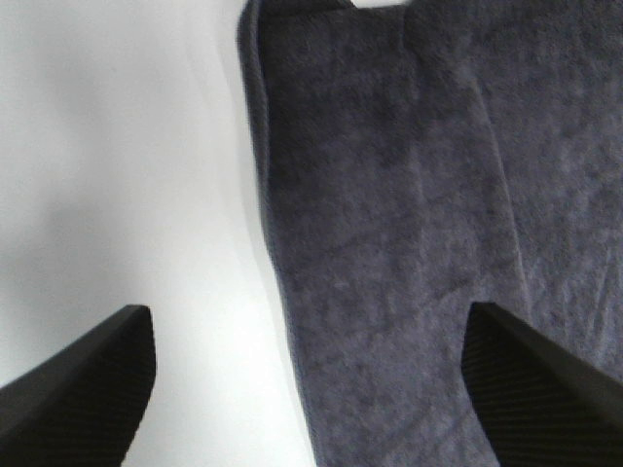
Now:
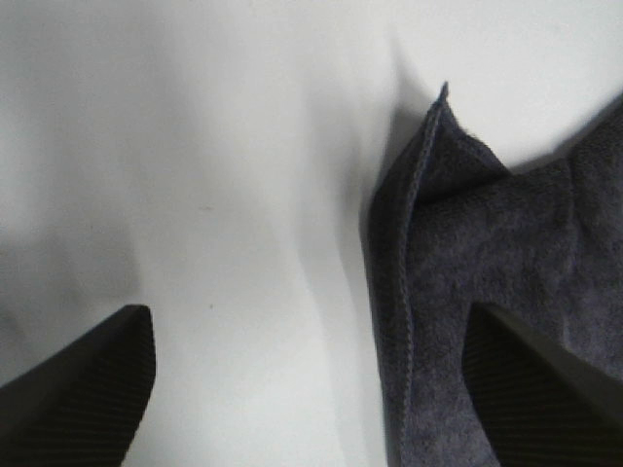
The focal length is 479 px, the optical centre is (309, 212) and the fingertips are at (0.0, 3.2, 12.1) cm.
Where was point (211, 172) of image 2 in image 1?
out of view
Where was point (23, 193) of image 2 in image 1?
out of view
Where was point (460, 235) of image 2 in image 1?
[311, 45]
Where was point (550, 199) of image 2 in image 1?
[382, 24]
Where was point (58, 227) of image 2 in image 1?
out of view
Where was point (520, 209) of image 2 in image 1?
[358, 29]
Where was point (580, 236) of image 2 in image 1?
[418, 67]
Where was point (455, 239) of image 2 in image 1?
[307, 48]
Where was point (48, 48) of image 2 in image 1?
out of view
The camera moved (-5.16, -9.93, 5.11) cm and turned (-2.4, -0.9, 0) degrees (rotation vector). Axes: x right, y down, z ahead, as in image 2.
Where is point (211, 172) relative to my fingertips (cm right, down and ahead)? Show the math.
Match in image 1: out of view, so can't triangulate
Estimated depth: about 15.1 cm
Right of the camera = (x - centre x) * depth / focal length = (211 - 309) * 15.1 / 479 = -3.1 cm
Down from the camera = (y - centre y) * depth / focal length = (172 - 212) * 15.1 / 479 = -1.3 cm
From the fingertips = (right, down, depth) - fingertips = (-3.1, -1.3, 15.1) - (0.0, 3.2, 12.1) = (-3.1, -4.5, 3.0) cm
Between the fingers? no
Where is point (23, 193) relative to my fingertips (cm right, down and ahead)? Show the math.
Match in image 1: out of view, so can't triangulate
Estimated depth: about 13.2 cm
Right of the camera = (x - centre x) * depth / focal length = (23 - 309) * 13.2 / 479 = -7.9 cm
Down from the camera = (y - centre y) * depth / focal length = (193 - 212) * 13.2 / 479 = -0.5 cm
From the fingertips = (right, down, depth) - fingertips = (-7.9, -0.5, 13.2) - (0.0, 3.2, 12.1) = (-7.9, -3.7, 1.1) cm
Between the fingers? no
